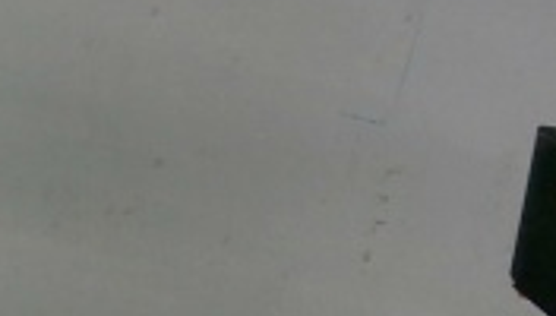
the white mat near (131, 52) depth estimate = 21.4cm
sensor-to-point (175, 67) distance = 21.6cm
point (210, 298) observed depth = 24.4cm
